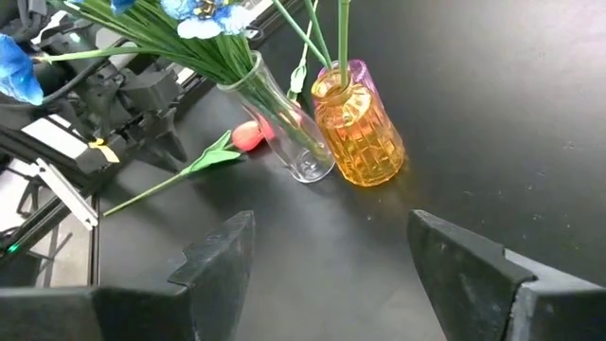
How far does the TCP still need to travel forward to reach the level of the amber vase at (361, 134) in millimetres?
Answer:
153 mm.
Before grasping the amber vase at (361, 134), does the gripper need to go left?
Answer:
No.
